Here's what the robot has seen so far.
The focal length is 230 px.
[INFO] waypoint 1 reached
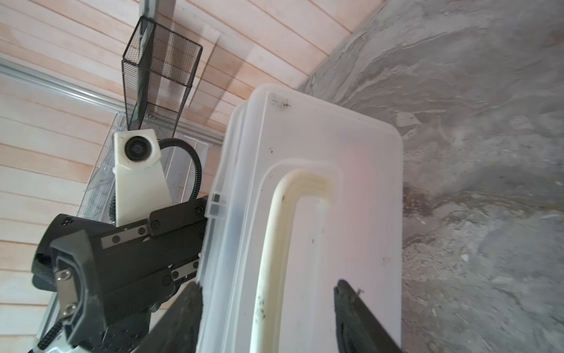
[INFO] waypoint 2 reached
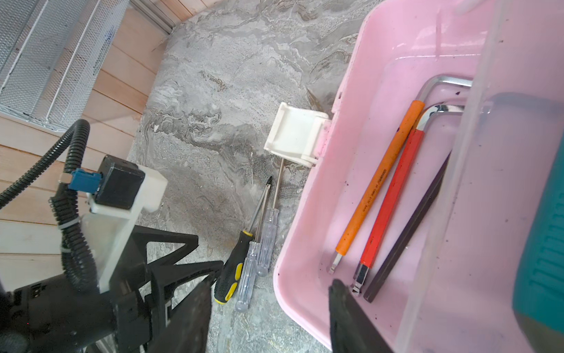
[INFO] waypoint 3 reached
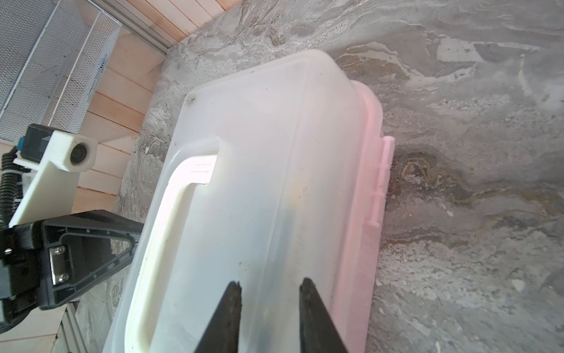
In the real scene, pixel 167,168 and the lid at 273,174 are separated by 10 centimeters, point to point.
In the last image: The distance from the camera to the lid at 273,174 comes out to 11 centimeters.
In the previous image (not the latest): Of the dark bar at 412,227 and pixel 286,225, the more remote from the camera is pixel 286,225.
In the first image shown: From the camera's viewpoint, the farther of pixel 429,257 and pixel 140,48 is pixel 140,48.
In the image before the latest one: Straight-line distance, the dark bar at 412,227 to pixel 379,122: 11 centimeters.
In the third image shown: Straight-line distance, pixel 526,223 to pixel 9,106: 79 centimeters.
